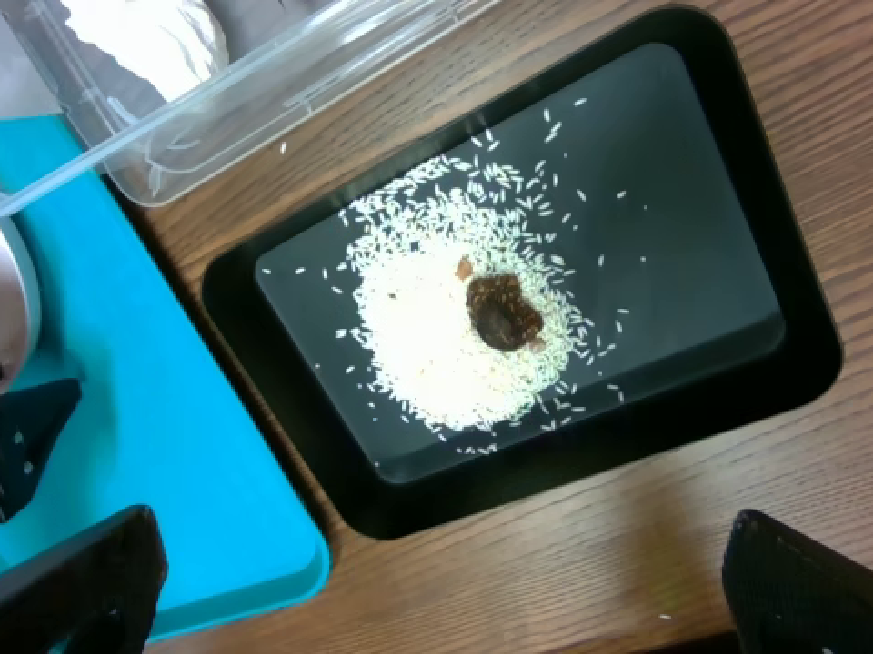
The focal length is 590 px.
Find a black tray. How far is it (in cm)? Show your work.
Position in the image: (726, 356)
Edges: (299, 447), (779, 178)
Span in the image = √((779 - 299)² + (447 - 178)²) = 550 px
Real span ≈ 28.2 cm
Depth = focal length × real span / span in the image = 590 × 28.2 / 550 = 30.3 cm
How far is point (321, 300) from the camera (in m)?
0.337
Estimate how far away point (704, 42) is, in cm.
24.9
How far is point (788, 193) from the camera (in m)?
0.276
